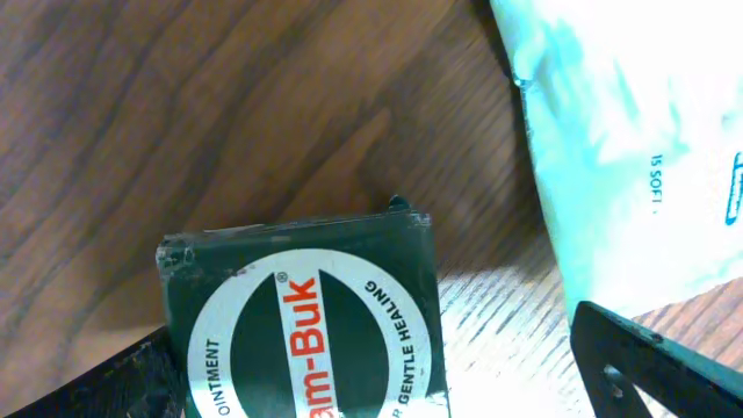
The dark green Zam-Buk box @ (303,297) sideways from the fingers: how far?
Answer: 1.4 cm left
